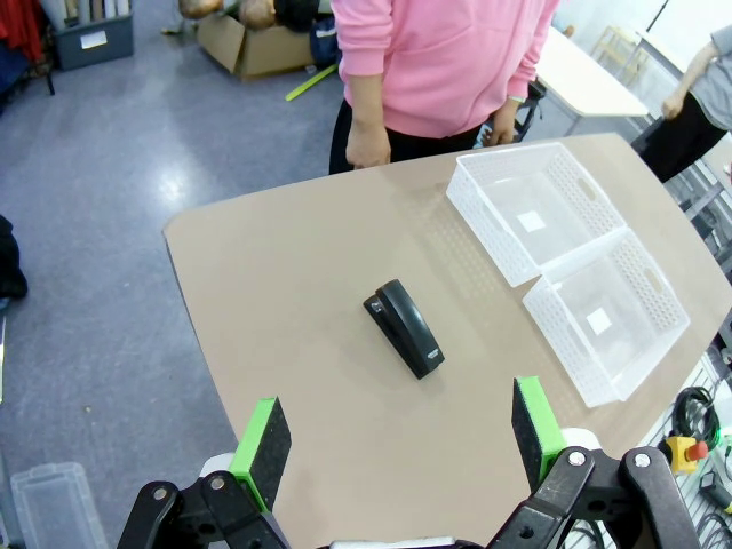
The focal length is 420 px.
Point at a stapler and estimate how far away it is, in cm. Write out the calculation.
Location: (404, 327)
Edge pixels: (377, 288), (436, 368)
Size in the image = √((436 − 377)² + (368 − 288)²) = 99 px
Real size ≈ 11.4 cm
Depth = focal length × real size ÷ size in the image = 420 × 11.4 ÷ 99 = 48.4 cm
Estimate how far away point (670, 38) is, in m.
2.63
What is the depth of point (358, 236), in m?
0.57
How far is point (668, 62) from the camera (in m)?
2.21
